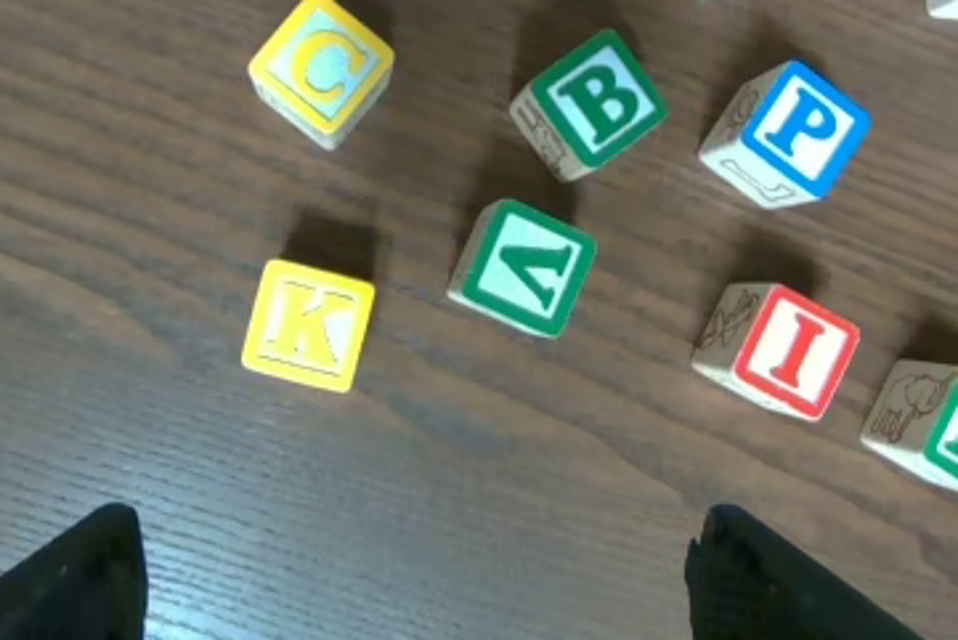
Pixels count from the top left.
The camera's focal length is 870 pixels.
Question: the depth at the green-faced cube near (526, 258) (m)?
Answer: 0.235 m.

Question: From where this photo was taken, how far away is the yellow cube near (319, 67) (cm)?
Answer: 23.3 cm.

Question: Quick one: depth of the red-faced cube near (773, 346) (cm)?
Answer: 24.0 cm.

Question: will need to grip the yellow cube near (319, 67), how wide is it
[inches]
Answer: 1.2 in.

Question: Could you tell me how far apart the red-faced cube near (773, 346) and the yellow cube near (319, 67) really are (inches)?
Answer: 5.8 in.

